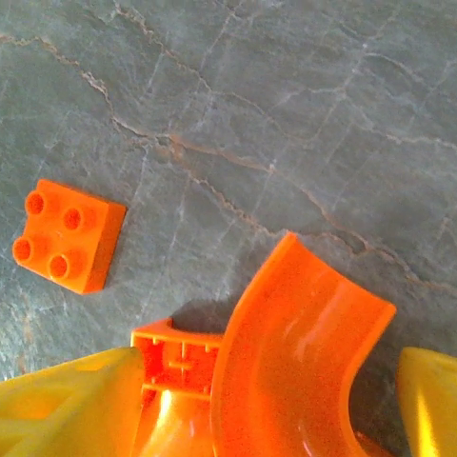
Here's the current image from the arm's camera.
Query: Listing the curved orange lego at (294,352) and the square orange brick at (66,233) by position from left to right, someone accidentally reversed the order. Which ended up first, the square orange brick at (66,233) or the curved orange lego at (294,352)?
Result: the curved orange lego
Query: If I'm facing the camera, should I look to my left or right of the square orange brick at (66,233) to find the curved orange lego at (294,352)?
Result: left
Query: In pixel coordinates where y counts downward from the top row, which of the square orange brick at (66,233) or the curved orange lego at (294,352) has the smaller y value?
Result: the square orange brick
